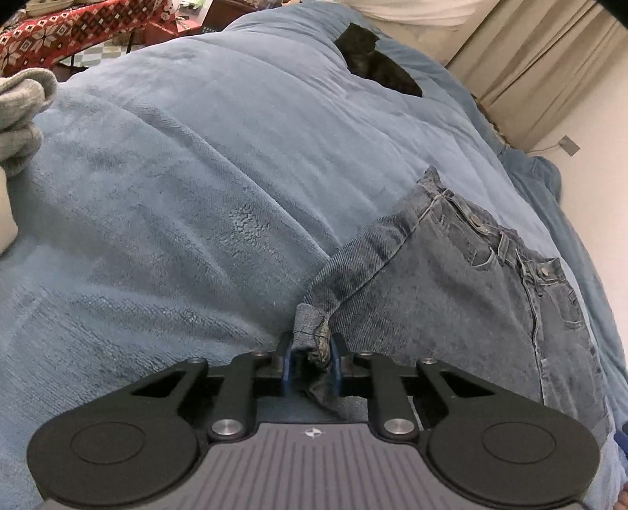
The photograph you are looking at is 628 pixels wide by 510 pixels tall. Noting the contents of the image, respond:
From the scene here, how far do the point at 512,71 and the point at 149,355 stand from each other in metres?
1.959

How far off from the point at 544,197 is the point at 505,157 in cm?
33.8

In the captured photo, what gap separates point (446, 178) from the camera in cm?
41.7

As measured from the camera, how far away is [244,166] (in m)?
0.187

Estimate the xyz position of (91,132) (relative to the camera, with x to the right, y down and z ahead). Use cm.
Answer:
(-14.9, -9.3, 13.4)

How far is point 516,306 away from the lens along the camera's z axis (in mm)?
266

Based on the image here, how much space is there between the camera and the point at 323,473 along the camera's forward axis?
1.86 inches

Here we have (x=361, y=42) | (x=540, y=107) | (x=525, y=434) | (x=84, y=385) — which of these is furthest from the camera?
(x=540, y=107)

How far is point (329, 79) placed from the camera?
46.7 cm

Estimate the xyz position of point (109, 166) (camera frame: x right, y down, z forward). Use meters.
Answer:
(-0.117, -0.061, 0.128)

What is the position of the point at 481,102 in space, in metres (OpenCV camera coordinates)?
(0.987, -1.017, 1.320)

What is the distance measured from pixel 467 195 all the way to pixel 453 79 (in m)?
1.133

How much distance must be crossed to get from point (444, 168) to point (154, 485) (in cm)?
52.4

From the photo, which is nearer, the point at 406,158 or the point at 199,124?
the point at 199,124

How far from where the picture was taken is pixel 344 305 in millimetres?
173

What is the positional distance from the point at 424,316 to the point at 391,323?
0.036m

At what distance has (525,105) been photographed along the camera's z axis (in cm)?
121.2

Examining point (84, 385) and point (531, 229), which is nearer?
point (84, 385)

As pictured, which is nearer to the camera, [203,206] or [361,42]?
[203,206]

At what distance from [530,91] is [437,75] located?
2.473 ft

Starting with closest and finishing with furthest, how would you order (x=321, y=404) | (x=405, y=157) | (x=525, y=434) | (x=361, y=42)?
1. (x=525, y=434)
2. (x=321, y=404)
3. (x=405, y=157)
4. (x=361, y=42)

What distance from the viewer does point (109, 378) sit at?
8.3cm

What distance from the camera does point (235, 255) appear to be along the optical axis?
0.491 ft
